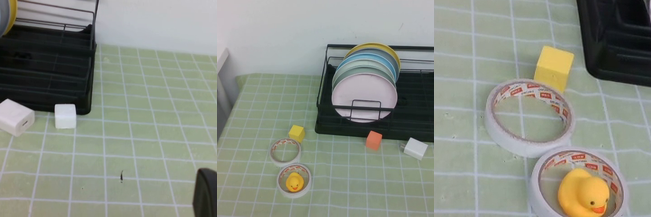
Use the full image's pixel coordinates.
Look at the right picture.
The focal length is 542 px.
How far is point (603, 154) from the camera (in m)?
0.560
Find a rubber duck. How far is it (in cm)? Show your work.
Pixel: (580, 194)
Endpoints: (559, 185), (606, 208)
Apparent size = √((606 - 559)² + (208 - 185)²) = 52 px
True size ≈ 4.9 cm
Depth = focal length × true size / apparent size = 542 × 4.9 / 52 = 51.1 cm
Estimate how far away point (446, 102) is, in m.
0.555
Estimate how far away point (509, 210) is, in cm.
48.8
